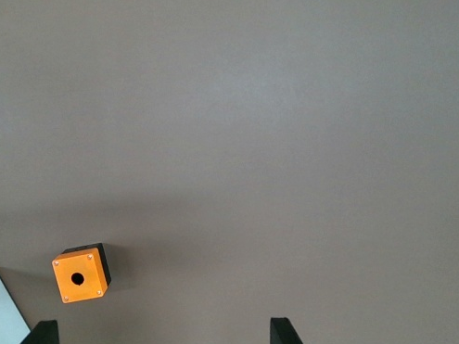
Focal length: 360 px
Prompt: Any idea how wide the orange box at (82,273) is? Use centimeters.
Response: 8.6 cm

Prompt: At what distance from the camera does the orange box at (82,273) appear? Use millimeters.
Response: 600 mm

